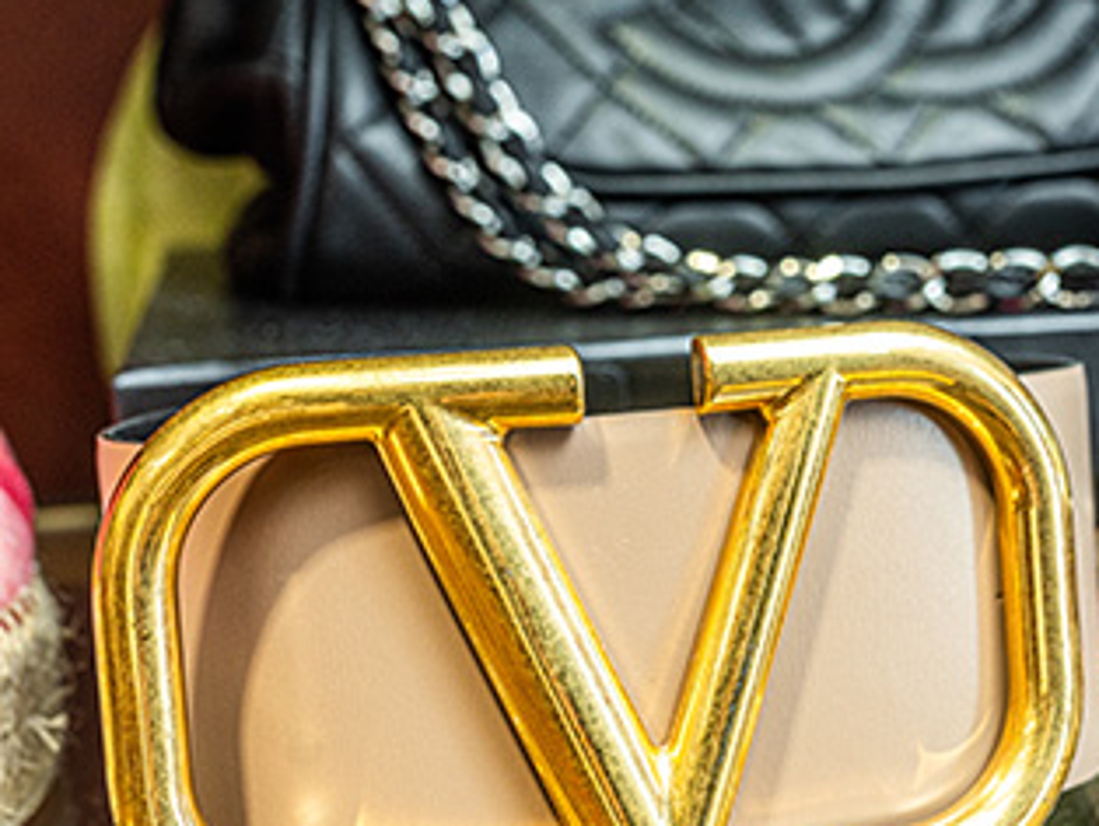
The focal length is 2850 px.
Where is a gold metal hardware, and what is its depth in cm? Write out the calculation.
Position in the image: (565, 659)
Edges: (103, 708), (1069, 603)
Size in the image = √((1069 - 103)² + (708 - 603)²) = 972 px
Physical size ≈ 12.8 cm
Distance from the camera = focal length · physical size / size in the image = 2850 · 12.8 / 972 = 37.5 cm
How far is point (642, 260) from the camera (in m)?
0.528
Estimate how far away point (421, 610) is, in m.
0.375
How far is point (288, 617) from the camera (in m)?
0.371
